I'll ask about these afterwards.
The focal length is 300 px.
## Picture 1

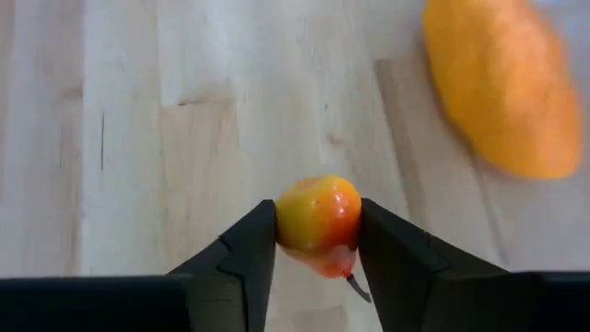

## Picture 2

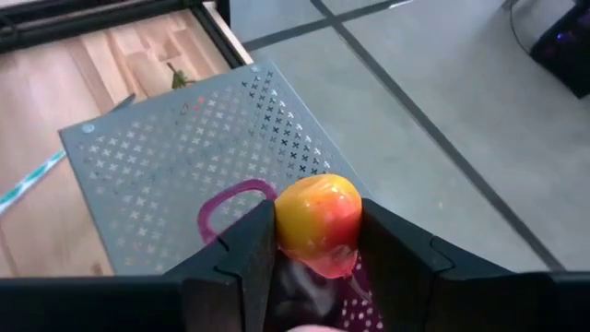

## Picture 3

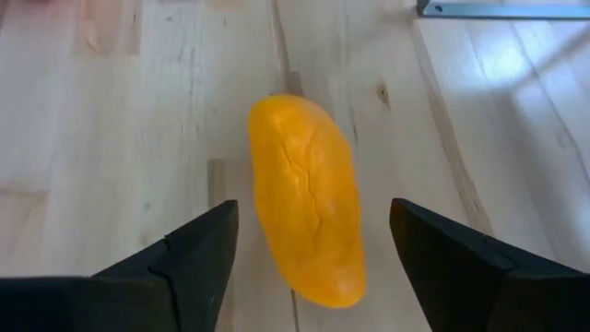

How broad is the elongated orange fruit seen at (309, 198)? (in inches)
~2.1 in

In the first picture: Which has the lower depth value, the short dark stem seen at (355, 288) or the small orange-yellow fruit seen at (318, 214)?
the small orange-yellow fruit

